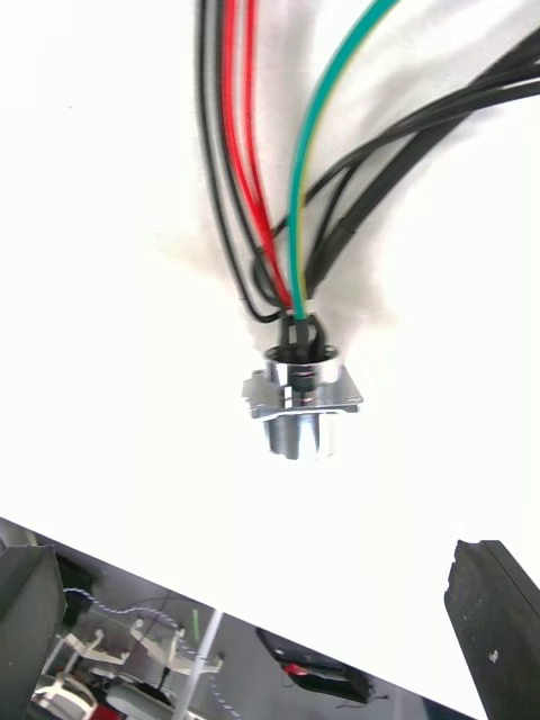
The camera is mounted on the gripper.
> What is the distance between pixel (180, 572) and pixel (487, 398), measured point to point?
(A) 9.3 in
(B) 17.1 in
A
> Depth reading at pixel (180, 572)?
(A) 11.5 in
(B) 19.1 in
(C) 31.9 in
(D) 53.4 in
A
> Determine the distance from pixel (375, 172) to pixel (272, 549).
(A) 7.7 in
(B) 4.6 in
A
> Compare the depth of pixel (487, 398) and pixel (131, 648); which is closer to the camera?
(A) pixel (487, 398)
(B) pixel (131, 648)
A
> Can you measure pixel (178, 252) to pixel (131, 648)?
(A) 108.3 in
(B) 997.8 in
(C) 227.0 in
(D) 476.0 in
A
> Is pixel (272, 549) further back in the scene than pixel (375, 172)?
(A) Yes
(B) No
A
